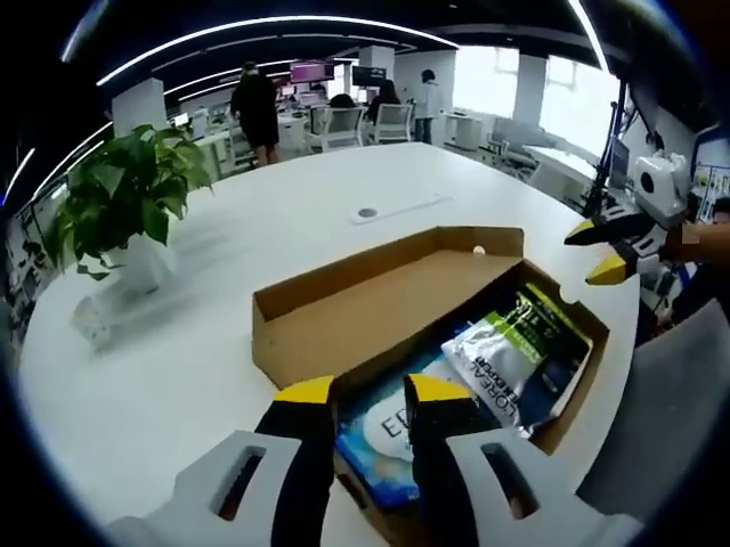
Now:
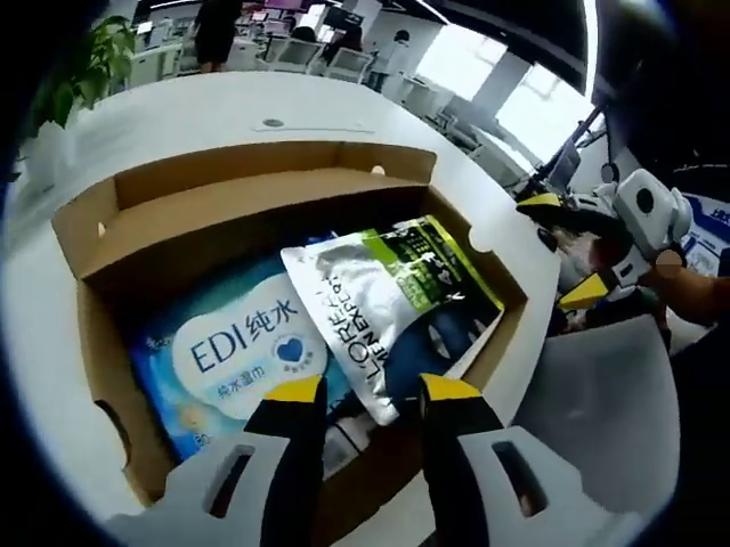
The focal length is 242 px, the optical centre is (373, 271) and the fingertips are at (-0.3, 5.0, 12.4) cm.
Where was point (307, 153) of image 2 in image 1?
[411, 243]
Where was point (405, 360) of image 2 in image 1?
[530, 400]
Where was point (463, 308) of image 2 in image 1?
[564, 353]
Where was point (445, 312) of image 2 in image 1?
[551, 360]
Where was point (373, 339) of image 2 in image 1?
[509, 391]
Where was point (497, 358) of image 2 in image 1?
[590, 383]
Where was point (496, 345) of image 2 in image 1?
[589, 374]
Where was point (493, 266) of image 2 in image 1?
[580, 312]
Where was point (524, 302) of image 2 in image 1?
[606, 334]
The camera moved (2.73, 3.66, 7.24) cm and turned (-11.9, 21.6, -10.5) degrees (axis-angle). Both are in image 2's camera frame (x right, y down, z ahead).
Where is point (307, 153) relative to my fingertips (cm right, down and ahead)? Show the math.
Match in image 1: (411, 243)
Lens distortion: too large to triangulate
Estimated depth ≈ 27.6 cm
Right of the camera ≈ -8.6 cm
Down from the camera ≈ -15.2 cm
From the fingertips = (right, down, depth) − fingertips = (-8.6, -15.2, 27.6) − (-0.3, 5.0, 12.4) = (-8.3, -20.2, 15.2) cm
Between the fingers? no
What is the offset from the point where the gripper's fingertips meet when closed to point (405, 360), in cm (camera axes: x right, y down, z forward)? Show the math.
Match in image 1: (530, 400)
Lens distortion: too large to triangulate
Estimated depth ≈ 13.5 cm
Right of the camera ≈ 1.9 cm
Down from the camera ≈ 5.3 cm
From the fingertips = (right, down, depth) − fingertips = (1.9, 5.3, 13.5) − (-0.3, 5.0, 12.4) = (2.2, 0.3, 1.1) cm
Between the fingers? maybe
